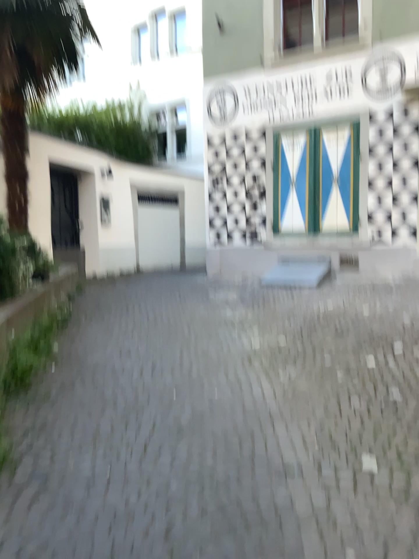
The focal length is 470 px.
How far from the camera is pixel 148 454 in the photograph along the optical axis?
7.77 ft

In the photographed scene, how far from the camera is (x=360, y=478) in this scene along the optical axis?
2178 millimetres

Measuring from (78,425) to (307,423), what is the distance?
4.33ft

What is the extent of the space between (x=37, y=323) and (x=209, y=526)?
283cm

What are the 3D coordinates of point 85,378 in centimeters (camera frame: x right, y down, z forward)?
(-89, 75, 338)

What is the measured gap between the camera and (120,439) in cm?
251

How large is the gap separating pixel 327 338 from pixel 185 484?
2642 millimetres

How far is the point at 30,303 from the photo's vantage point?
4305 millimetres

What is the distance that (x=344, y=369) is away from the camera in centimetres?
358

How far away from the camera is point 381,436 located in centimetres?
253

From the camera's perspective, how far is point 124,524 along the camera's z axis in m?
1.86

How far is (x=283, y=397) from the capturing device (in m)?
3.13

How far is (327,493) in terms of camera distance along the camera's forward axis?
2.08 m

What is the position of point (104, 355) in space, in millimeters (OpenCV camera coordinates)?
(-871, 692, 3920)

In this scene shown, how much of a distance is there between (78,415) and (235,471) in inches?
41.2

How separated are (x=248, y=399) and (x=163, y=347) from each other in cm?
133

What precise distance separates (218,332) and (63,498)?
2.92 meters

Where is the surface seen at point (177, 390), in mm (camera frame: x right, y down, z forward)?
(-218, 803, 3197)
